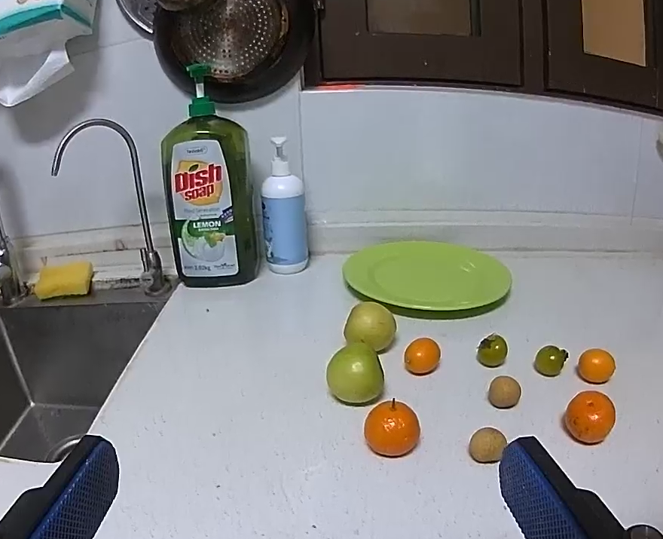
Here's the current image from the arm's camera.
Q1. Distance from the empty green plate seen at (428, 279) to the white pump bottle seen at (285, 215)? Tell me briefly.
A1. Estimated: 207 mm.

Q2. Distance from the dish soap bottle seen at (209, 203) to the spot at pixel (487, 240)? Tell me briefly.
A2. Estimated: 431 mm.

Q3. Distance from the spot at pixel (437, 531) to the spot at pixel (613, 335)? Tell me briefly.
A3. Estimated: 350 mm.

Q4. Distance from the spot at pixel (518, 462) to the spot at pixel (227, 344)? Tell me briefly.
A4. Estimated: 409 mm.

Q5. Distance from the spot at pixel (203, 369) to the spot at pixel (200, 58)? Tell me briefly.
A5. Estimated: 417 mm.

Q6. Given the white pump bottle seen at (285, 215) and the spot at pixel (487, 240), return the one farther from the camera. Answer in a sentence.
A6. The spot at pixel (487, 240) is deeper.

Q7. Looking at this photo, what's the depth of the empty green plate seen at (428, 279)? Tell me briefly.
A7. Close to 605 mm.

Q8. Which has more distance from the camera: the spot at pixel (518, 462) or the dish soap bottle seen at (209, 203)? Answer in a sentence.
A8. That's the dish soap bottle seen at (209, 203).

